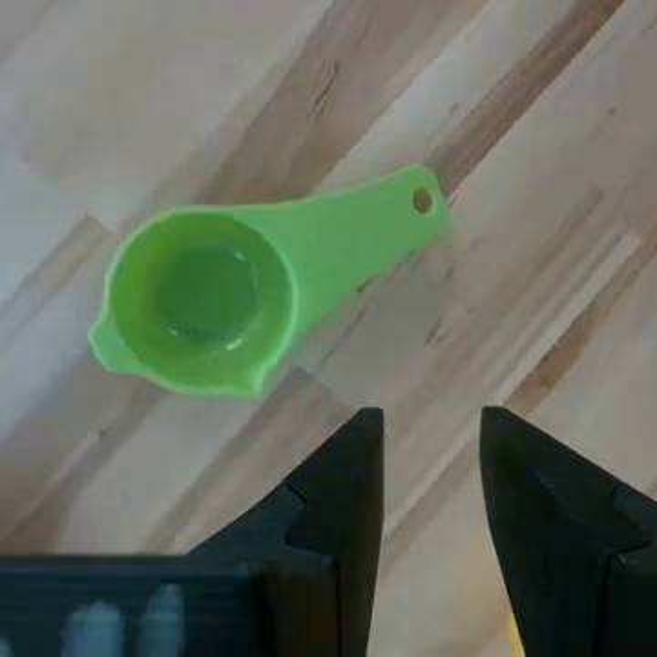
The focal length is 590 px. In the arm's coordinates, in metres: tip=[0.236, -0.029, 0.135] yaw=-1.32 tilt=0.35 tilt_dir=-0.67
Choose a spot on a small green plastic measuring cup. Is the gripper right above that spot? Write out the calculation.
Small green plastic measuring cup: pixel (230, 274)
Going straight down, the gripper lands at: (310, 331)
Offset right in the image ≈ -0.032 m
Offset up in the image ≈ 0.025 m
Image right, in the arm's axes = (cos(yaw), sin(yaw)) = (cos(-1.32), sin(-1.32)) = (0.248, -0.969)
Image up, in the arm's axes = (-sin(yaw), cos(yaw)) = (0.969, 0.248)
Move = offset right × image right + offset up × image up = -0.032 × (0.248, -0.969) + 0.025 × (0.969, 0.248) = (0.016, 0.037) m
New position = tip + move = (0.236, -0.029) + (0.016, 0.037) = (0.252, 0.008) m
Distance to move = √(0.016² + 0.037²) = 0.040 m
Lined up (within 0.02 m)? 0.040 ≥ 0.02, so no
